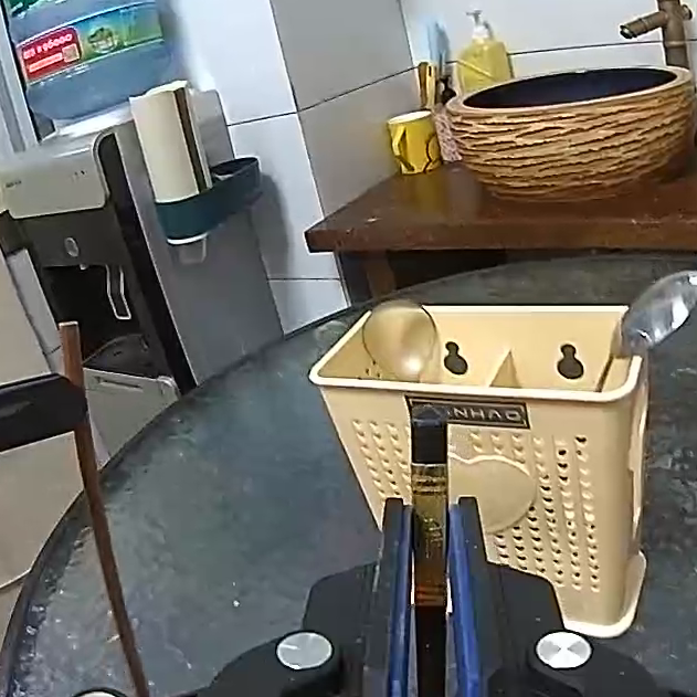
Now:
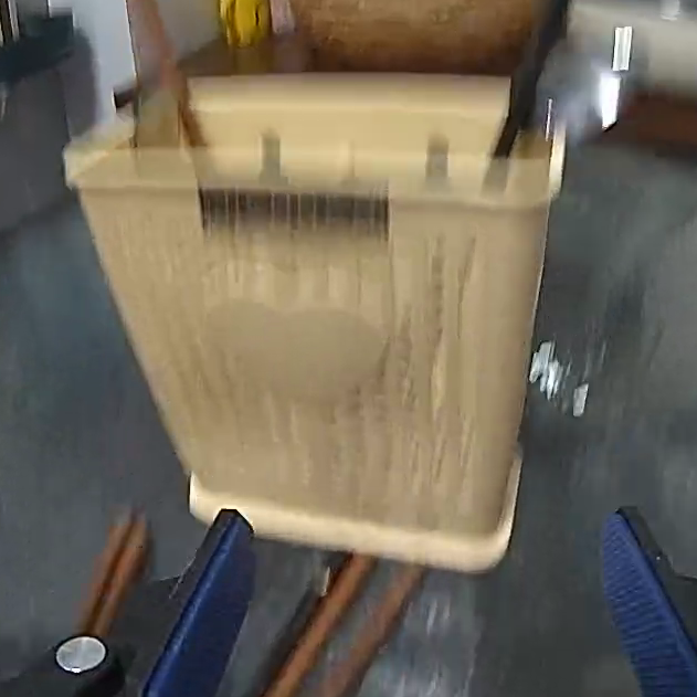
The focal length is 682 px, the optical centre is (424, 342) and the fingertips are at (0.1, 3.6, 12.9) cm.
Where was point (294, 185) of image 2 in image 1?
[468, 386]
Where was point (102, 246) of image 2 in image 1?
[336, 422]
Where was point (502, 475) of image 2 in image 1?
[620, 579]
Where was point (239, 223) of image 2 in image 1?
[432, 411]
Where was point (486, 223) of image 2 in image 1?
[596, 411]
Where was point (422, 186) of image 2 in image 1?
[548, 393]
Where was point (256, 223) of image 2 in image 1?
[443, 411]
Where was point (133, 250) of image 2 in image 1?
[358, 426]
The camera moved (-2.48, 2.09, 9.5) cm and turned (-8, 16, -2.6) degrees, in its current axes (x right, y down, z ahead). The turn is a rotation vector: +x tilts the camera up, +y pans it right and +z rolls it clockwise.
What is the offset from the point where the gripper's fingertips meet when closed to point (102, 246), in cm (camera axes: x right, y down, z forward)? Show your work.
Match in image 1: (336, 422)
Lens distortion: too large to triangulate
Estimated depth ~ 19.3 cm
Right of the camera ~ -10.0 cm
Down from the camera ~ -3.0 cm
From the fingertips = (right, down, depth) - fingertips = (-10.0, -3.0, 19.3) - (0.1, 3.6, 12.9) = (-10.1, -6.6, 6.4) cm
Between the fingers? no
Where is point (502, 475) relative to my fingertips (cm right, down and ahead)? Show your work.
Match in image 1: (620, 579)
Lens distortion: too large to triangulate
Estimated depth ~ 22.6 cm
Right of the camera = (x - centre x) * depth / focal length = (502 - 424) * 22.6 / 682 = 2.6 cm
Down from the camera = (y - centre y) * depth / focal length = (475 - 342) * 22.6 / 682 = 4.4 cm
From the fingertips = (right, down, depth) - fingertips = (2.6, 4.4, 22.6) - (0.1, 3.6, 12.9) = (2.5, 0.8, 9.7) cm
Between the fingers? no
